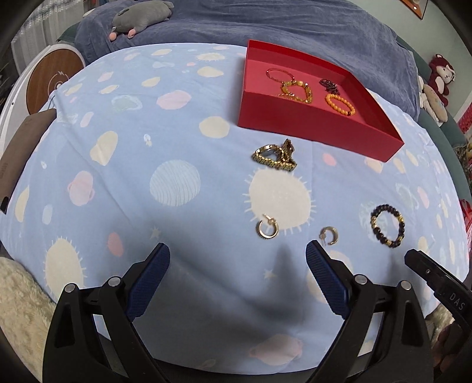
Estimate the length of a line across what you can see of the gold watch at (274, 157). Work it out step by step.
Real size ≈ 2.6 cm
Opposite edges: (270, 144), (278, 169)
Apparent size = √((278 - 270)² + (169 - 144)²) = 26 px
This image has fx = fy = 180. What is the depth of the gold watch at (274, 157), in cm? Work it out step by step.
Distance from the camera = focal length × real size / apparent size = 180 × 2.6 / 26 = 18.0 cm
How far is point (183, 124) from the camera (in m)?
0.189
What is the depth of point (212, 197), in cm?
15.1
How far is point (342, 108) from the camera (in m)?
0.265
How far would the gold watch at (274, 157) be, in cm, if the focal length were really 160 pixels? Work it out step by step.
Distance from the camera = focal length × real size / apparent size = 160 × 2.6 / 26 = 16.0 cm
